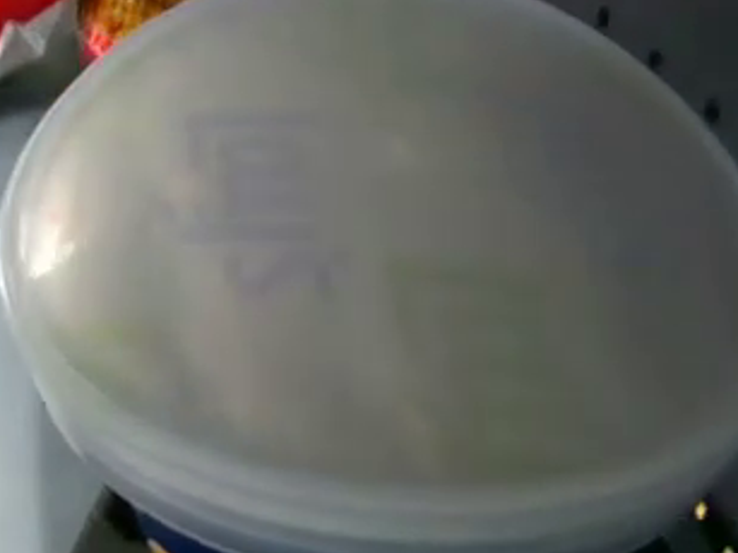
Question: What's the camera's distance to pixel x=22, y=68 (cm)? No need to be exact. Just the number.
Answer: 43

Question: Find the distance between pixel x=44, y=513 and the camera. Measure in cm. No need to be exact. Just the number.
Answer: 26

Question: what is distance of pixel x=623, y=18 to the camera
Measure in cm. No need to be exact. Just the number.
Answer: 23

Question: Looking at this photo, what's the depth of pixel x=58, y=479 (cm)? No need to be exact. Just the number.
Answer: 26

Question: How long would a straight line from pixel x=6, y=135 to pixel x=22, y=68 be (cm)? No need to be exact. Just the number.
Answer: 4

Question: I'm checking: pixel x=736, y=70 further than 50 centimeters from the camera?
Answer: No

